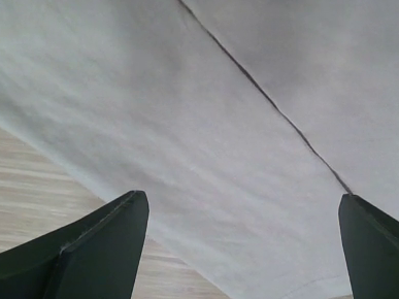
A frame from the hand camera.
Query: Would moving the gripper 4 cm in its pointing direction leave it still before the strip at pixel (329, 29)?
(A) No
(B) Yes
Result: (B)
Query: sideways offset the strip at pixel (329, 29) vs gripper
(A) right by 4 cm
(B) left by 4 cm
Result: (A)
